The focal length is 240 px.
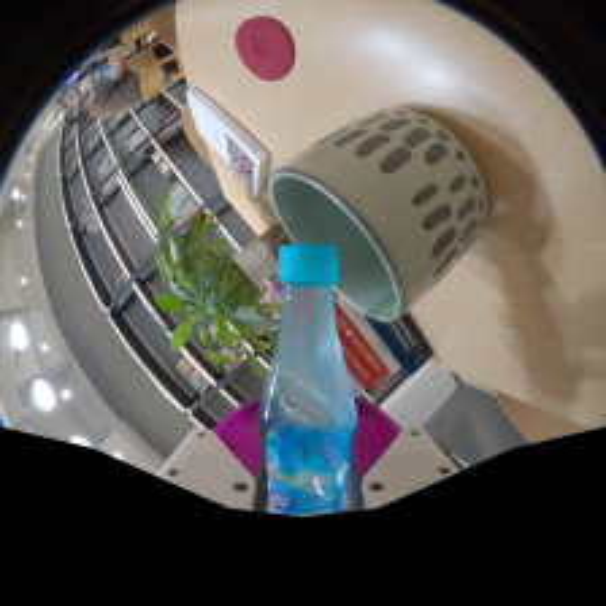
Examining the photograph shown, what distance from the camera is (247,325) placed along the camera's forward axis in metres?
0.466

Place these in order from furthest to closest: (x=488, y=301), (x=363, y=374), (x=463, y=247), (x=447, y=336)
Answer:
1. (x=363, y=374)
2. (x=447, y=336)
3. (x=488, y=301)
4. (x=463, y=247)

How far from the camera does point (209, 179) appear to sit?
181.9cm

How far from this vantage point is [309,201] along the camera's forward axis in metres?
0.134

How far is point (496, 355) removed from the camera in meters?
0.173

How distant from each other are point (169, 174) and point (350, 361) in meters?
2.123

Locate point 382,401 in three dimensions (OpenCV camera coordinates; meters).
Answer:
(0.713, 0.901, 1.928)

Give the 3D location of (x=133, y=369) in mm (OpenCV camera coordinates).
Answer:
(-1661, 654, 1788)

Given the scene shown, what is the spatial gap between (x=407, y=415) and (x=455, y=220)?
2298 mm

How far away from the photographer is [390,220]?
0.072 metres

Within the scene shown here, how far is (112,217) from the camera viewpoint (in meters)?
1.632

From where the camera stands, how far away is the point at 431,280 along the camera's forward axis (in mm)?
91

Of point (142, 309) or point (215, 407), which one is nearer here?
point (142, 309)

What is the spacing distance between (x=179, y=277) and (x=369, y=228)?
1.383ft

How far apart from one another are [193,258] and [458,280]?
0.418 m

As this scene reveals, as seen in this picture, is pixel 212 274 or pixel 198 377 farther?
pixel 198 377

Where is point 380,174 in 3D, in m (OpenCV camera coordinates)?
(0.027, -0.045, 0.072)

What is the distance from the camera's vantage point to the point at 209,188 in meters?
1.823

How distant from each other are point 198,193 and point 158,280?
0.851 m

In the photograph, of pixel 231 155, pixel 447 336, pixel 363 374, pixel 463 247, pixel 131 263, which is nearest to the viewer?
pixel 463 247

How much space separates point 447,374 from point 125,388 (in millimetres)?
3269

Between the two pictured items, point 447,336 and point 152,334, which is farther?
point 152,334

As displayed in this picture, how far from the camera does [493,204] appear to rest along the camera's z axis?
0.092 metres
